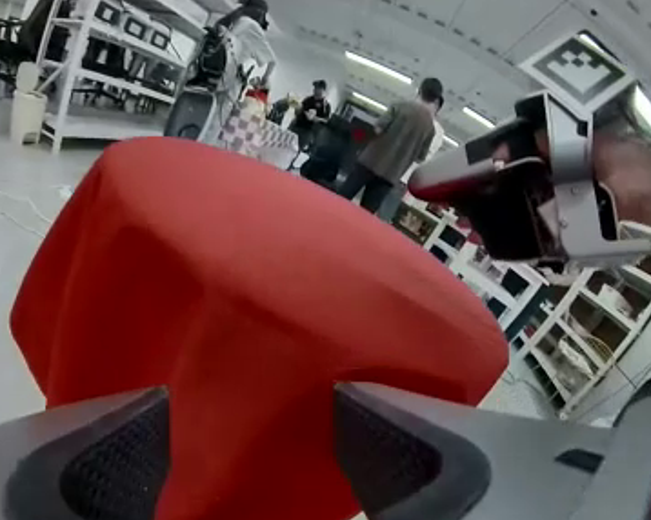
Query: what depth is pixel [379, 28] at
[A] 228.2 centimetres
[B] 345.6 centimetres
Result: [B]
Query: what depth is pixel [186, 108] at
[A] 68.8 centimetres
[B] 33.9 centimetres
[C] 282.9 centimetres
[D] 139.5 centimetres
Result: [D]
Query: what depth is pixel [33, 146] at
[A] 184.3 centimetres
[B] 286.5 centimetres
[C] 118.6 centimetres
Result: [C]
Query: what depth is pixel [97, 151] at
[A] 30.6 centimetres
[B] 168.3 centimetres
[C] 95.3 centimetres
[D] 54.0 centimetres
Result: [B]
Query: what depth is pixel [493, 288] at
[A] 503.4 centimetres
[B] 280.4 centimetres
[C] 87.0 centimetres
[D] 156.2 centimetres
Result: [D]
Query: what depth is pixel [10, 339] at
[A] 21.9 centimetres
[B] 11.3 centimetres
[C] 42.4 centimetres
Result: [C]
